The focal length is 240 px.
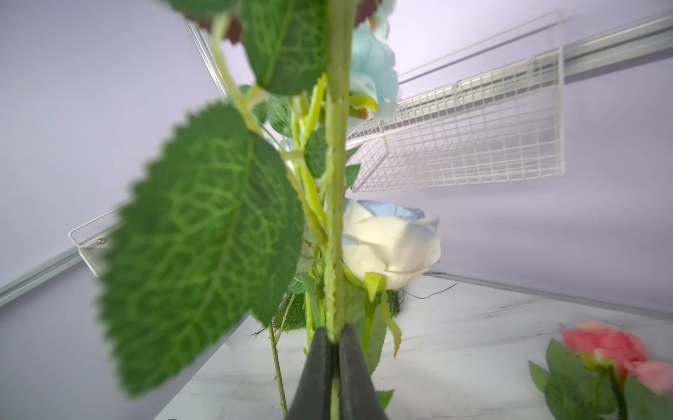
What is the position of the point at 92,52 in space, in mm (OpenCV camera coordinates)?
(-541, -323, 530)

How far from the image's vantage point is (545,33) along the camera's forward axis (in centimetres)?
30.9

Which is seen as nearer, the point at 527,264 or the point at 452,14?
the point at 452,14

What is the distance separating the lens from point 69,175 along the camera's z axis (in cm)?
51.1

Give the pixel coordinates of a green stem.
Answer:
(334,217)

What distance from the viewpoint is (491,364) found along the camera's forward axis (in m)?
0.397

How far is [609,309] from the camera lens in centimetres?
40.0

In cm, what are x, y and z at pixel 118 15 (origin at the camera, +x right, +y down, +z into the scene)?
(-51.0, -42.4, 56.0)

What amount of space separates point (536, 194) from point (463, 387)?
0.329 meters

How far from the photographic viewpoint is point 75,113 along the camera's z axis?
51.4 centimetres

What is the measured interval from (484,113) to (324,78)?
400 millimetres

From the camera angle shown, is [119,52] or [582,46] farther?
[119,52]

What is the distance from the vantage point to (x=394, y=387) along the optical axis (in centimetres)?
42.4

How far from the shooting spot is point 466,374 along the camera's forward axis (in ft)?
1.309

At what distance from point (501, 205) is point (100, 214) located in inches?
34.27

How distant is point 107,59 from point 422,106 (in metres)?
0.715

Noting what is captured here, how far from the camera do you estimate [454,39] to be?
363 mm

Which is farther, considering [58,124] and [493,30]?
[58,124]
